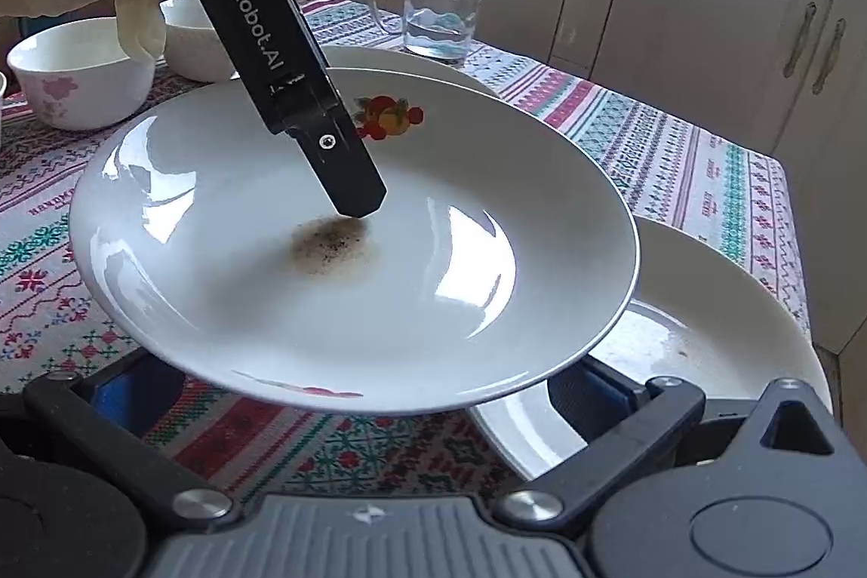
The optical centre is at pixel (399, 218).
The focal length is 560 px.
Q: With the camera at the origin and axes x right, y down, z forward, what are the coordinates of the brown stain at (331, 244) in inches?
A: (-0.5, 0.4, 6.6)
